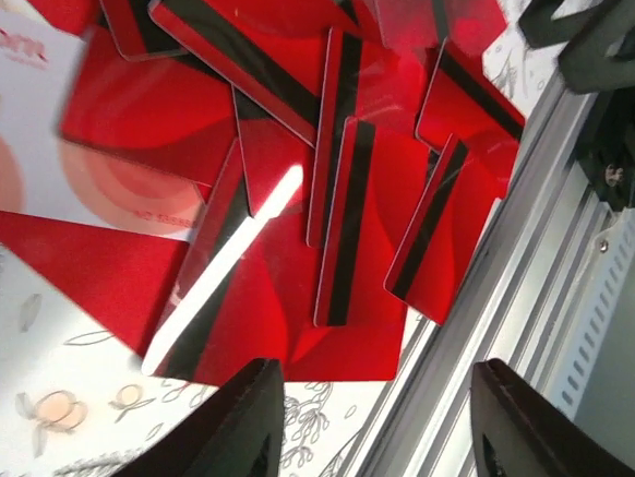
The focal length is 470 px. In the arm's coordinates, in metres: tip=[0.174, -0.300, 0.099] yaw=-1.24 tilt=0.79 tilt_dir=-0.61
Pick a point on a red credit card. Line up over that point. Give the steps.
Red credit card: at (383, 157)
Spot straight below the gripper: (218, 313)
Gap right in the image: about 0.072 m
Gap up in the image: about 0.058 m
Image right, in the arm's axes = (cos(yaw), sin(yaw)) = (cos(-1.24), sin(-1.24)) = (0.325, -0.946)
Image up, in the arm's axes = (-sin(yaw), cos(yaw)) = (0.946, 0.325)
Move = gap right * image right + gap up * image up = 0.072 * (0.325, -0.946) + 0.058 * (0.946, 0.325) = (0.078, -0.049) m
Goal = tip + move = (0.174, -0.300) + (0.078, -0.049) = (0.252, -0.349) m
Length of the move = sqrt(0.078^2 + (-0.049)^2) = 0.092 m
Lined up before the move (within 0.02 m)? 0.092 >= 0.02, so no
